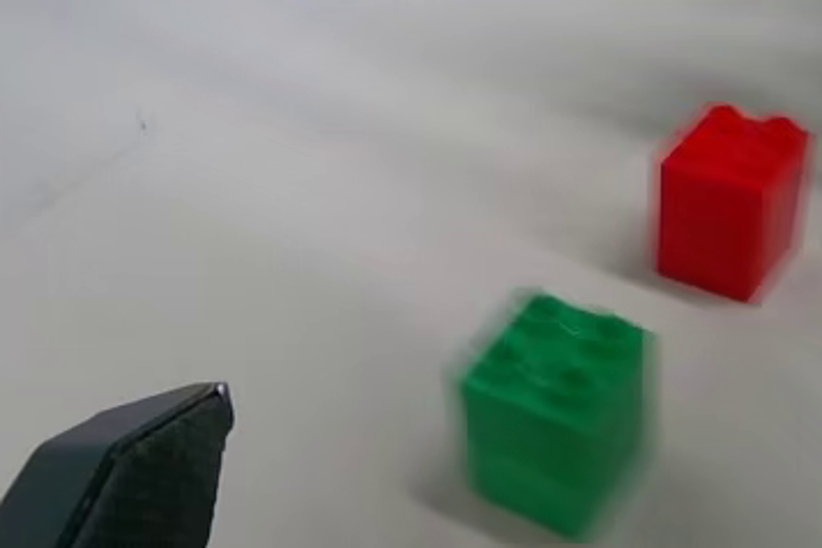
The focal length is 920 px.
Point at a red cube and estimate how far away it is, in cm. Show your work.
Position in the image: (733, 199)
Edge pixels: (710, 291), (746, 112)
Size in pixels = √((746 − 710)² + (291 − 112)²) = 183 px
Actual size ≈ 4.9 cm
Distance from the camera = focal length × actual size ÷ size in pixels = 920 × 4.9 ÷ 183 = 24.6 cm
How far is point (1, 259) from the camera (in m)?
0.309
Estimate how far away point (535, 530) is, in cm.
20.2
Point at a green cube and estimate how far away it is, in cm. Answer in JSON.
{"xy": [558, 411], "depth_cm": 18.1}
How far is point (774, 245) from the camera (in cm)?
24.7
